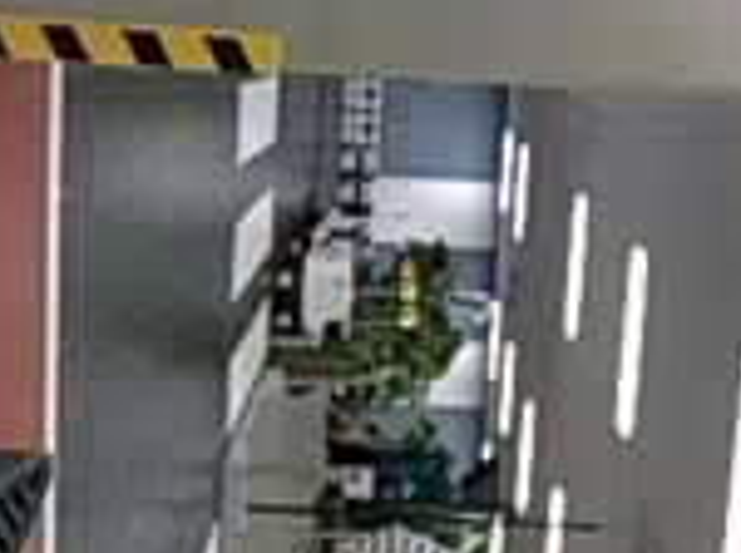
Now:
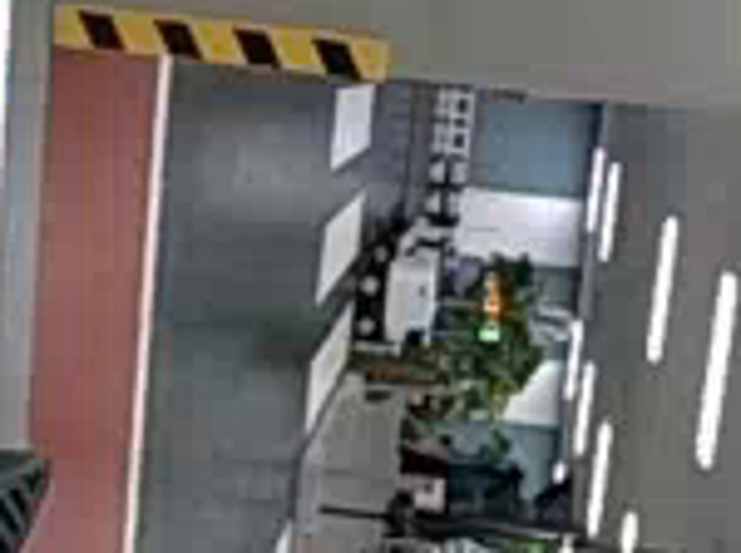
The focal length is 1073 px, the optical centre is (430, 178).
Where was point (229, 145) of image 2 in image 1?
[131, 147]
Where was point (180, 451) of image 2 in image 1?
[97, 461]
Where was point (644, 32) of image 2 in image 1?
[535, 15]
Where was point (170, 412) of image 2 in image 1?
[84, 422]
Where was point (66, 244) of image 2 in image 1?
out of view
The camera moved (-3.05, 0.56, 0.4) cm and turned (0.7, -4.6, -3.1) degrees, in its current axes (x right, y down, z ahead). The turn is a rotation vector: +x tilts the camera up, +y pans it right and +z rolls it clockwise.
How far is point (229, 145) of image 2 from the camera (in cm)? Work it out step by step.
Match in image 1: (131, 147)
Lens distortion: small
Corrected for the turn = (131, 147) rotated by (-0.7, 4.6, 3.1) degrees = (224, 147)
Disparity in x = 224 - 229 = -5 px, too small to triangulate
Depth: about 441.2 cm
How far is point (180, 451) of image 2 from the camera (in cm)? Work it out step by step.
Match in image 1: (97, 461)
Lens distortion: small
Corrected for the turn = (97, 461) rotated by (-0.7, 4.6, 3.1) degrees = (174, 453)
Disparity in x = 174 - 180 = -6 px, too small to triangulate
Depth: about 415.6 cm
